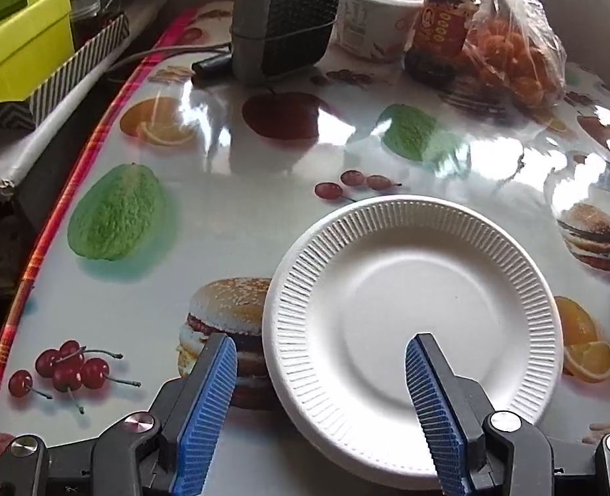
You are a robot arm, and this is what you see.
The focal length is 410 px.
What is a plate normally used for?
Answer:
A plate is normally used for serving and holding food.
How far is the fruit-print table at column 255, row 167 from where the picture was taken (centimeters)?
Answer:
31.4
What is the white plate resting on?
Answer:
The white plate is on a table covering printed with food pictures.
What's the camera's distance to the point at column 443, row 24 (centimeters)?
Answer:
37.6
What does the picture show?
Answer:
A gripper with blue-lined fingers reaches over a table with a food-print cover, where a white plate sits in front of a dark object, a tub and a clear plastic bag.
